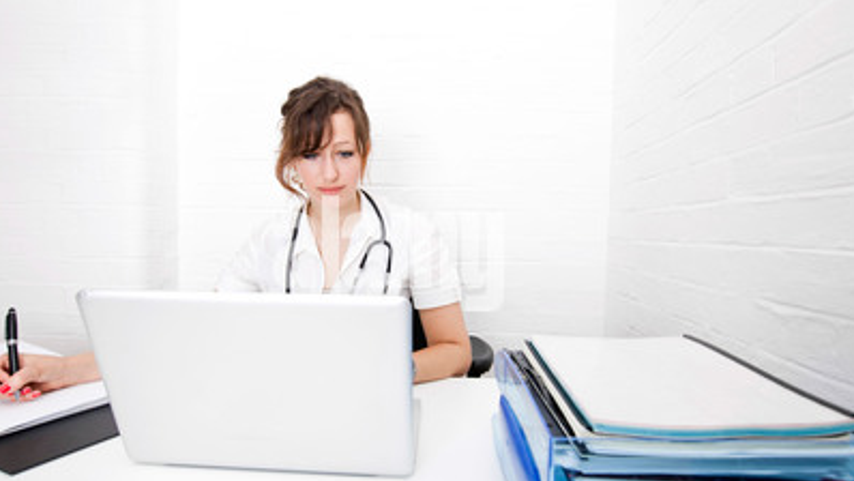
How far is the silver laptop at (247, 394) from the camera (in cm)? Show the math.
Endpoints: (102, 379), (413, 388)
Actual size: about 35.4 cm
Apparent size = sqrt((413 - 102)^2 + (388 - 379)^2) = 311 px
Focal length: about 490 px
Depth = focal length * actual size / apparent size = 490 * 35.4 / 311 = 55.8 cm
